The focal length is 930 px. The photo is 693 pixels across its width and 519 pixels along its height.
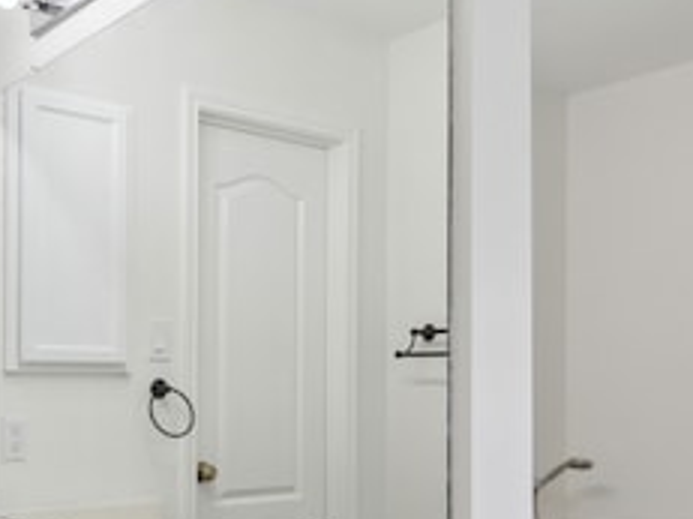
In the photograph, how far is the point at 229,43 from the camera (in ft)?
5.70

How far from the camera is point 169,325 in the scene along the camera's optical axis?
1787 millimetres

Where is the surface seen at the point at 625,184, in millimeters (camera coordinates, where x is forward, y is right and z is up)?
(3815, 1036, 257)

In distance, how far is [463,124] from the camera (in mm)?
1266

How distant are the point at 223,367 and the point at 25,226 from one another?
72 centimetres

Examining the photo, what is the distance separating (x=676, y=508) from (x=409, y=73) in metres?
2.68

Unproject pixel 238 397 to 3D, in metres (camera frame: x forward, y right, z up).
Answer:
(1.64, -0.20, -0.25)

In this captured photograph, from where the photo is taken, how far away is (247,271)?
167 cm

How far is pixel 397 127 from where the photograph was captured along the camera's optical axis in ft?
4.66

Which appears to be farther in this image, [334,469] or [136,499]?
[136,499]

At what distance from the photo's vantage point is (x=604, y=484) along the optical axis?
3.74 meters

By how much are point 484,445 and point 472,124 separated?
16.1 inches

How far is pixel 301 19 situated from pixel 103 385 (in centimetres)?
84

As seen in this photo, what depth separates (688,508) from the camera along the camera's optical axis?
3.50m

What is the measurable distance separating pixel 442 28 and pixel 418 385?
474 millimetres

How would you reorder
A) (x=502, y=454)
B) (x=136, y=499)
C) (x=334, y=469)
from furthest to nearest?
(x=136, y=499) > (x=334, y=469) > (x=502, y=454)

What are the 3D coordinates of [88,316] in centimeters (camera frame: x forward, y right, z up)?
(196, -56, -12)

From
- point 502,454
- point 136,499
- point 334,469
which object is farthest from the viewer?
point 136,499

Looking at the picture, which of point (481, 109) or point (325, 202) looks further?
point (325, 202)

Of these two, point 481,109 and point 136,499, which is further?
point 136,499

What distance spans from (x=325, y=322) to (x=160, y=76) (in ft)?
2.12

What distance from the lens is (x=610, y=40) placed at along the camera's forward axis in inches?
134

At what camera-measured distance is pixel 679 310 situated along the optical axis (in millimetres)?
3628
